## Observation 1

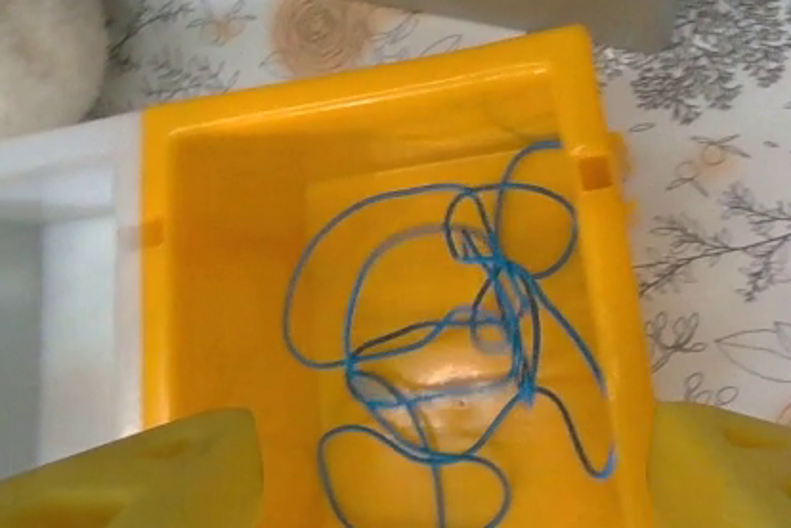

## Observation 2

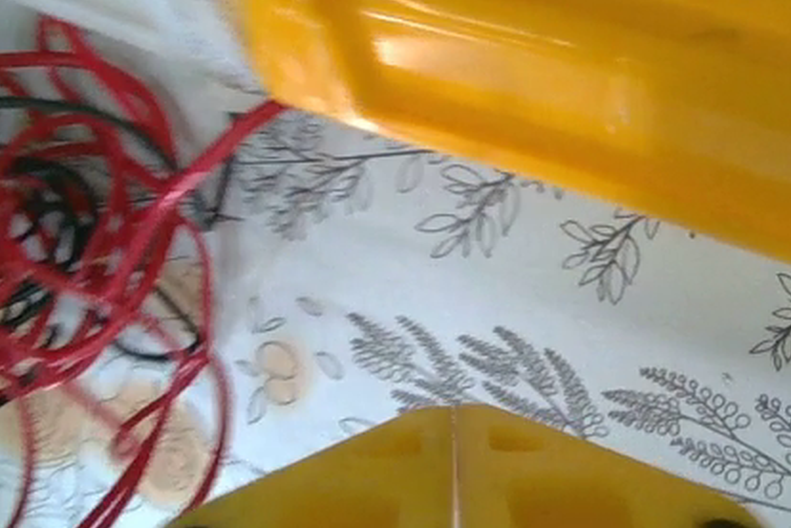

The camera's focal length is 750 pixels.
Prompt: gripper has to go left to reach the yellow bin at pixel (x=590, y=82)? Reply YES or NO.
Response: NO

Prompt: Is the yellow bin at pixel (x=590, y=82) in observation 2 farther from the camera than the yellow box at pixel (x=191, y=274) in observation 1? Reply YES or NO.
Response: NO

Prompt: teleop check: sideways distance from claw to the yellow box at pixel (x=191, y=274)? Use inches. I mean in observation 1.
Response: left by 2.7 inches

